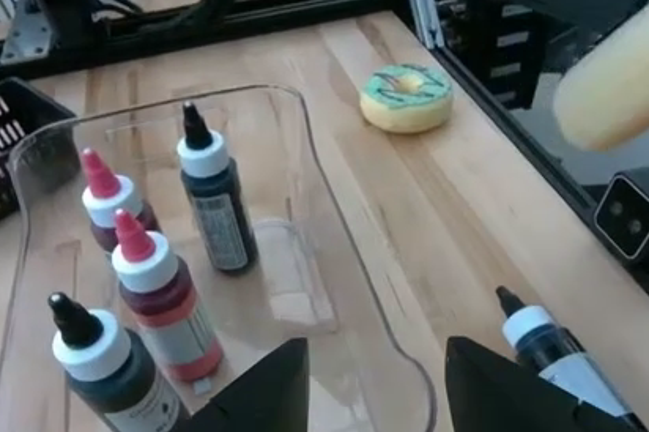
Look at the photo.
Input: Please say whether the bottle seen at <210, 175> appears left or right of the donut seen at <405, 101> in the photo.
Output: Left
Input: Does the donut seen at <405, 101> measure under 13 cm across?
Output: Yes
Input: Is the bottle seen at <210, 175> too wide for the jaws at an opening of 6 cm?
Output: No
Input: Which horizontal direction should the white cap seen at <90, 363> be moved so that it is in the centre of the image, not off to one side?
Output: Right
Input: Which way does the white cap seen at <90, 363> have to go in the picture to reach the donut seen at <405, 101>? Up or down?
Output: Up
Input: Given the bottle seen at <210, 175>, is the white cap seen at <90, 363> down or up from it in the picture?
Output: Down
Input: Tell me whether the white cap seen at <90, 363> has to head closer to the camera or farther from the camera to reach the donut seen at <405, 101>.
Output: Farther
